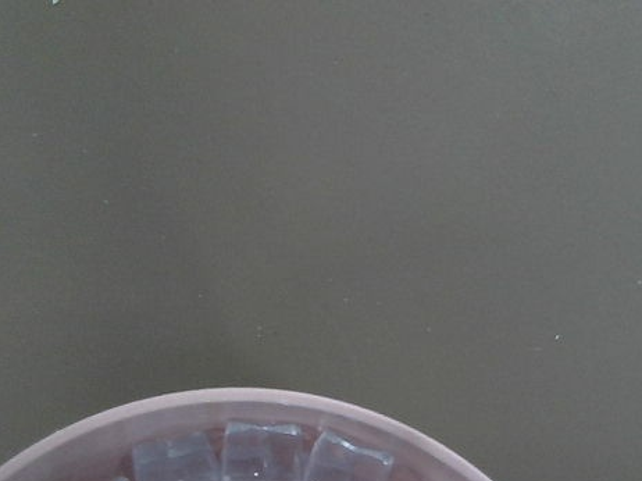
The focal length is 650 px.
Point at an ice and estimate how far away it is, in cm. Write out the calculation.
Position in the image: (263, 458)
Endpoints: (221, 457), (302, 459)
Apparent size = √((302 − 221)² + (459 − 457)²) = 81 px
Actual size ≈ 2.6 cm
Distance = focal length × actual size / apparent size = 650 × 2.6 / 81 = 20.9 cm
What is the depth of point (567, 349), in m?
0.266
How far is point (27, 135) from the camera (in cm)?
27.2
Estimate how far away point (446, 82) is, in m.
0.275
